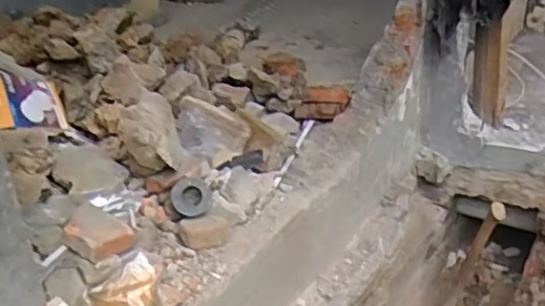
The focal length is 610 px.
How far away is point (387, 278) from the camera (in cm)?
178.4

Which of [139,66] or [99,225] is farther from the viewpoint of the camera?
[139,66]

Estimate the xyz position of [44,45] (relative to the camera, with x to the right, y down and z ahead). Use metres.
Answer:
(-0.579, -0.273, 1.537)

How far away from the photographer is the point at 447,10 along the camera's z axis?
183.0 centimetres

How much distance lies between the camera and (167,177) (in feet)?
4.333

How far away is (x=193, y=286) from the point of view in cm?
117.1

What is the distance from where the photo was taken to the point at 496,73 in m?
2.010

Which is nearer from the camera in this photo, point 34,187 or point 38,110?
point 34,187

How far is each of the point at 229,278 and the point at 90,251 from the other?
11.58 inches

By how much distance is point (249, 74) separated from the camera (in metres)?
1.855

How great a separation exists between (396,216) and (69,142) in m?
1.015

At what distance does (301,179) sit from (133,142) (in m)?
0.450

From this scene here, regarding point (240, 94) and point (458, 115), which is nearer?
point (240, 94)

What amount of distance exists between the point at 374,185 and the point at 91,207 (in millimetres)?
926

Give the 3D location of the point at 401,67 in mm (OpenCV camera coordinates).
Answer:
(405, -269, 1904)

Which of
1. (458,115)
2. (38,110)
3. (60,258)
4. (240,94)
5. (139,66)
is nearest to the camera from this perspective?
(60,258)

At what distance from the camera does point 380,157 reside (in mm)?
1836

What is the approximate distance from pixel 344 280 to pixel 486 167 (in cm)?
77.6

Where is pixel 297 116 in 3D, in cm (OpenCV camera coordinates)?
(7.5, -11.1, 183.4)

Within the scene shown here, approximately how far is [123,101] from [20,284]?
91.8 cm

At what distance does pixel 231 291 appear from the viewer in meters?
1.239

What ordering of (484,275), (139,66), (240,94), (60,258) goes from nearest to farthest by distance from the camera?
(60,258) < (139,66) < (240,94) < (484,275)

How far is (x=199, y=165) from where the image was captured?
1.389 metres
